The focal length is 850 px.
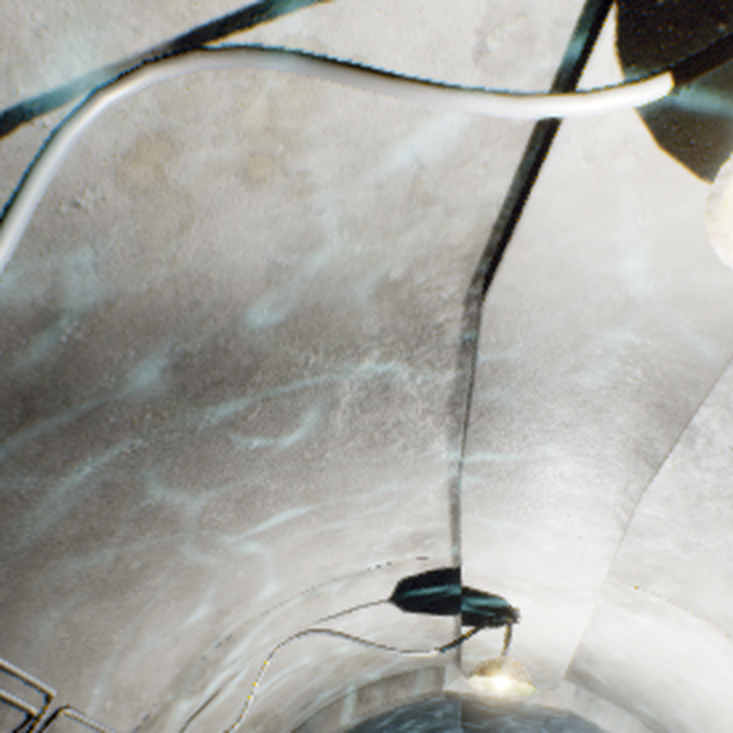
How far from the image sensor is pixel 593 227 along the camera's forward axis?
2.48m

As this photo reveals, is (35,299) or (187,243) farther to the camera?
(187,243)

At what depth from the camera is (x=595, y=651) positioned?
585 centimetres

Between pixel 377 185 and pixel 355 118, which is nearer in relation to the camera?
pixel 355 118

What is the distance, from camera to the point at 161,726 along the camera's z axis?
188 inches

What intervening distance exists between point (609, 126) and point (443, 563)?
332 cm

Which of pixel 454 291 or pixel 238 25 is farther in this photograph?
pixel 454 291

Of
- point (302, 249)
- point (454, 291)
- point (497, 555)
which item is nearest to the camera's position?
point (302, 249)

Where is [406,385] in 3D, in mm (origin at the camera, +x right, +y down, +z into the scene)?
(163, 100, 3432)

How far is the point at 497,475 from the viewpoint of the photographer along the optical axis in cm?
378

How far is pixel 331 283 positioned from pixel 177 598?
2058 mm

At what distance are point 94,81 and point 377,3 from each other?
0.62 metres

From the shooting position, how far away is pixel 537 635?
5.57 m

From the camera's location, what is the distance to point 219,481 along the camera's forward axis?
3.61 meters

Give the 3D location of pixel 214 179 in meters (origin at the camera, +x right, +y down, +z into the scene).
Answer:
(-0.38, -0.44, 2.32)

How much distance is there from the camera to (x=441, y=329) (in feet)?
10.3

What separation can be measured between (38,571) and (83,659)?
83 cm

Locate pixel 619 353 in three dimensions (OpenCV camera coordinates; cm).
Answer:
(85, -2, 290)

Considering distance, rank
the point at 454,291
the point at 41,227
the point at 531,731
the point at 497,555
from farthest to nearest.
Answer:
the point at 531,731 > the point at 497,555 > the point at 454,291 > the point at 41,227

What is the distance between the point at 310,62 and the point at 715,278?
4.40ft

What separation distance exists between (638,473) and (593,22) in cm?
193

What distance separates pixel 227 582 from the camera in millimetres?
4329

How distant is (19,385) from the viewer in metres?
2.54
